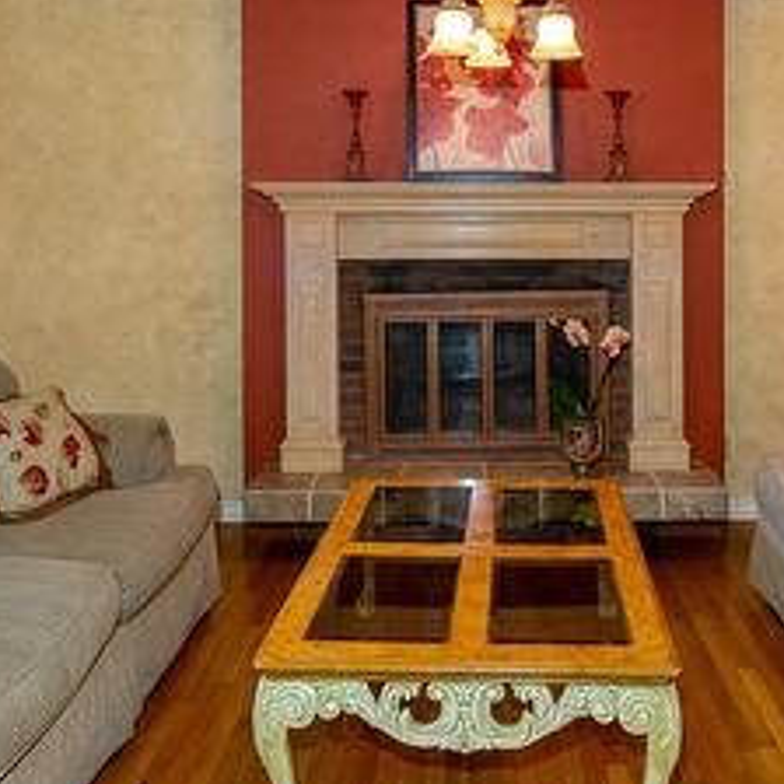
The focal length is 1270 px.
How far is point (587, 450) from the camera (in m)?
4.914
